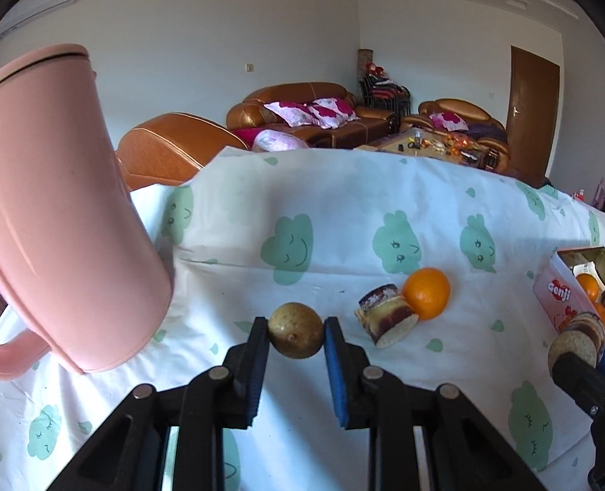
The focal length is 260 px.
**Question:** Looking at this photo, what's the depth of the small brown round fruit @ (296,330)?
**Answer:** 102 millimeters.

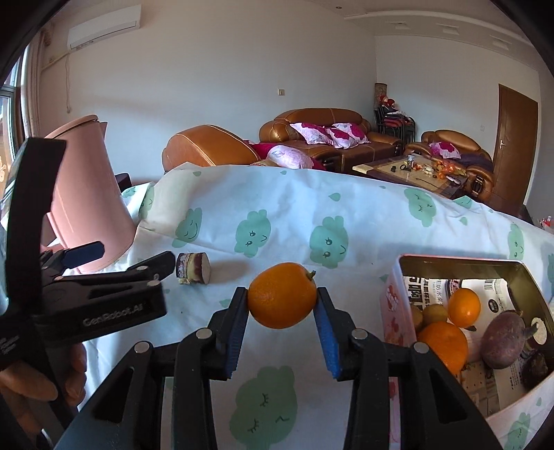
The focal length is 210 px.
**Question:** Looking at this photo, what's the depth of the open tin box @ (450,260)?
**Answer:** 151 millimeters.

